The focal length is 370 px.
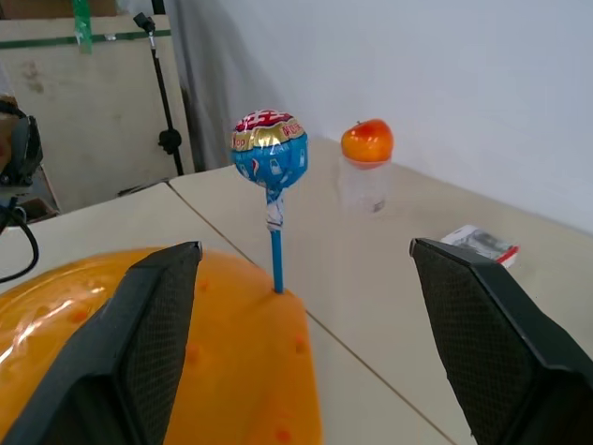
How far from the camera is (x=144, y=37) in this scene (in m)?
0.998

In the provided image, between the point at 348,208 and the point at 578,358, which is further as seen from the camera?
the point at 348,208

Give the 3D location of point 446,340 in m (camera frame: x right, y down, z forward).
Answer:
(0.033, 0.026, 0.083)

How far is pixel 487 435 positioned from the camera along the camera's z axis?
0.221ft

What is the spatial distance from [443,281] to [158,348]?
62 millimetres

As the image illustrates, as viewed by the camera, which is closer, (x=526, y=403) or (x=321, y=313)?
(x=526, y=403)

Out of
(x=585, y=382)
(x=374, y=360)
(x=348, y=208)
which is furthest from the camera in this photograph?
(x=348, y=208)

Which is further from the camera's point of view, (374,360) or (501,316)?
(374,360)

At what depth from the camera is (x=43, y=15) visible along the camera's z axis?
0.903 meters

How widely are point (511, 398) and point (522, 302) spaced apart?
0.054ft

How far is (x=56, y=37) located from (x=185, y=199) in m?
0.635

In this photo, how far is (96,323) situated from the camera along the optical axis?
63 millimetres

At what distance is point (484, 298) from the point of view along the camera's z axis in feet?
0.224

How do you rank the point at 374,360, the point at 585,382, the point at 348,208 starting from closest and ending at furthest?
the point at 585,382, the point at 374,360, the point at 348,208

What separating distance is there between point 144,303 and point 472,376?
64mm

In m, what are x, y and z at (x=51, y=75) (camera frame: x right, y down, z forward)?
(-0.625, -0.376, 0.920)

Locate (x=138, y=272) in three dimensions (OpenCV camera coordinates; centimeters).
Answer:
(-3.3, 1.0, 7.6)

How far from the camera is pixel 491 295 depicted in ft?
0.221

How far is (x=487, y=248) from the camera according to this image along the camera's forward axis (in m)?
0.441

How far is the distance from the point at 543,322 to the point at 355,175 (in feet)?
1.656

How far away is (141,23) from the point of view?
0.950 metres

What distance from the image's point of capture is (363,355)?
34.0 cm

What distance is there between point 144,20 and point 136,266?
109.2cm
